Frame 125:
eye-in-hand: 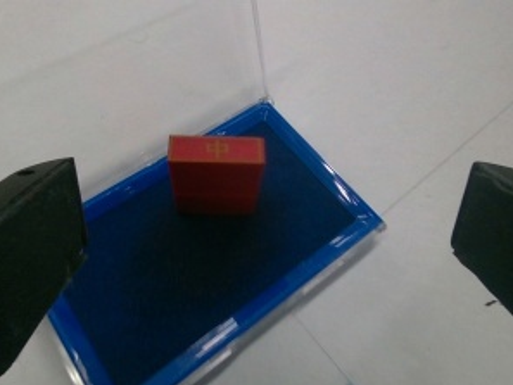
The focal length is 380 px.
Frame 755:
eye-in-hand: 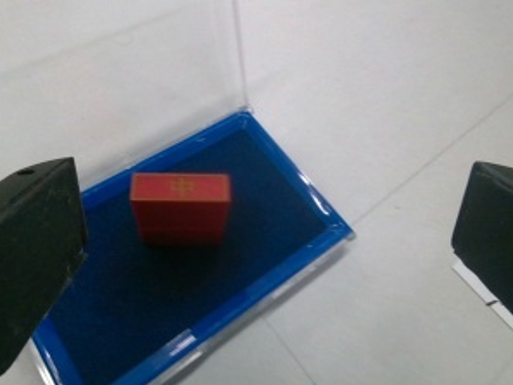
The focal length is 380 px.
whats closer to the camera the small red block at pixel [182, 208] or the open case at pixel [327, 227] The small red block is closest.
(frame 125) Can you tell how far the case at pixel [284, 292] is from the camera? Its depth is about 14.7 centimeters.
